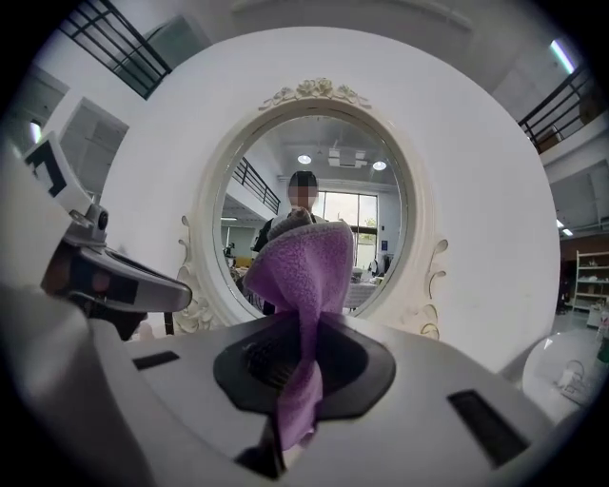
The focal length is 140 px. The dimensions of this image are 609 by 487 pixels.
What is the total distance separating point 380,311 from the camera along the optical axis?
23.2cm

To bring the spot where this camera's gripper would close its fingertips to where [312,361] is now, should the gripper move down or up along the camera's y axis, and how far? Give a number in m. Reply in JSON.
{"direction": "down", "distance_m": 0.041}

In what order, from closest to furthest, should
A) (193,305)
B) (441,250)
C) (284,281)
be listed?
(284,281) → (441,250) → (193,305)

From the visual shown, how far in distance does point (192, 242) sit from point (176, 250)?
0.264ft

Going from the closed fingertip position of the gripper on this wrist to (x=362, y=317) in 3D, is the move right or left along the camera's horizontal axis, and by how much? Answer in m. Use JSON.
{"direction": "right", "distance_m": 0.109}

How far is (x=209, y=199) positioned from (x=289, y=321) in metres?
0.357

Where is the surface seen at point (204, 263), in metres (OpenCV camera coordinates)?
(-0.232, 0.048, 0.278)

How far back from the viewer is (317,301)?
3.50 inches

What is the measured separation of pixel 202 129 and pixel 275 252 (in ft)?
1.871

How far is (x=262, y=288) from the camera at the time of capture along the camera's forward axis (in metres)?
0.096

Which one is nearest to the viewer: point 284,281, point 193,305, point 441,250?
point 284,281

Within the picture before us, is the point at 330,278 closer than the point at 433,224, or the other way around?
the point at 330,278

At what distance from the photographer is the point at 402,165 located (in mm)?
263

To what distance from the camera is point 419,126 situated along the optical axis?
0.799 ft

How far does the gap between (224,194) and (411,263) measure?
0.466m

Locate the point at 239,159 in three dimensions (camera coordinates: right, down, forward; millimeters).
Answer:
(-198, -238, 357)

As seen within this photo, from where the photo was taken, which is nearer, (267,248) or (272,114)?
(267,248)

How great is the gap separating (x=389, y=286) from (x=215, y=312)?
1.190 ft

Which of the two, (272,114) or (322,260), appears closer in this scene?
(322,260)

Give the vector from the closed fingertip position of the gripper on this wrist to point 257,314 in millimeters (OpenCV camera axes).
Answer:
(-109, 112, 192)

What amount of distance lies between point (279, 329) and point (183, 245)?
0.379 meters

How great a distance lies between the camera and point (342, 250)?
3.89 inches

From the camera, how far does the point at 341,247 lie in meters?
0.099

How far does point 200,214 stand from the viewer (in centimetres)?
29.3

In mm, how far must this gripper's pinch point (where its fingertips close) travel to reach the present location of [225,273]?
285

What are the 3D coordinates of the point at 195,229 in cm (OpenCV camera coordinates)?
(-26.8, -3.0, 29.1)

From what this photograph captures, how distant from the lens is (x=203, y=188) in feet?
0.990
